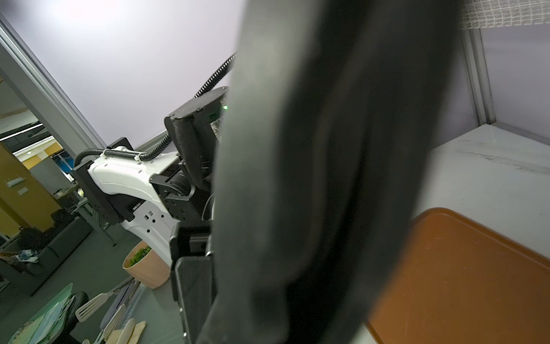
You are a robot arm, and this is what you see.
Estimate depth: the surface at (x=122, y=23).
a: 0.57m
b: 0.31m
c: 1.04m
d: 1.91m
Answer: a
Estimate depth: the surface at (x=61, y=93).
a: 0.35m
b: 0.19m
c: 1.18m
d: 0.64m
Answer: d
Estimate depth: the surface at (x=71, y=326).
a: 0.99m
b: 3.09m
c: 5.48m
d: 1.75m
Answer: a
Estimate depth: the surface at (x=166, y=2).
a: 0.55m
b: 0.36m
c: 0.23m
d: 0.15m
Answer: a
